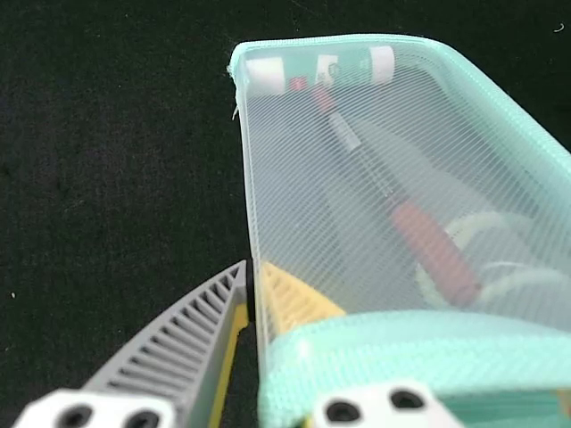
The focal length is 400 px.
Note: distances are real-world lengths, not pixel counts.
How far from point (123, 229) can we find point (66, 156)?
5.2cm

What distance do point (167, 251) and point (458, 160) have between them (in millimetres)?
168

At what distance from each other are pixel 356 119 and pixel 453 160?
0.060 meters

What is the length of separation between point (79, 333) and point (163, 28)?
174 mm

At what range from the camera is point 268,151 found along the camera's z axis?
23.2cm

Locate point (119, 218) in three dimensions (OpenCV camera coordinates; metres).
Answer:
(-0.085, 0.006, 0.221)

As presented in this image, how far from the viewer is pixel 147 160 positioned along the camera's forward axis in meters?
0.224

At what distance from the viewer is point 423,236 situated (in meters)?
0.207

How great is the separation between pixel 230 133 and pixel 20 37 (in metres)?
0.133

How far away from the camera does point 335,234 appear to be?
0.206 m

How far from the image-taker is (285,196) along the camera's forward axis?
0.218 meters

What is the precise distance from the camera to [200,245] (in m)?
0.220

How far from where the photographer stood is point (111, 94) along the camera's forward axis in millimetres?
227

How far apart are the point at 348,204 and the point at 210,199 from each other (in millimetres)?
75

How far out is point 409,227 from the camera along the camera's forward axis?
0.210m

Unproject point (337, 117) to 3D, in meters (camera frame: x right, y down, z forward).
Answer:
(0.037, -0.056, 0.246)

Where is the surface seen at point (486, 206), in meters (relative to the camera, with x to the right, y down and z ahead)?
(0.111, -0.001, 0.215)

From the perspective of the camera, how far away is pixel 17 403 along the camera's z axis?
0.212m
